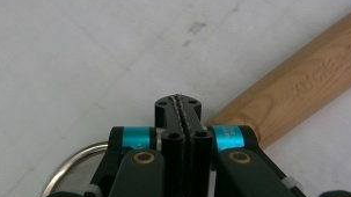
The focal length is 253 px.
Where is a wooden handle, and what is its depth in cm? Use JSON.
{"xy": [321, 76], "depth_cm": 10.1}
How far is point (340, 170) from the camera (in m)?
0.099
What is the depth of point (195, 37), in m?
0.126
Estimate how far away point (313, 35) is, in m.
0.113
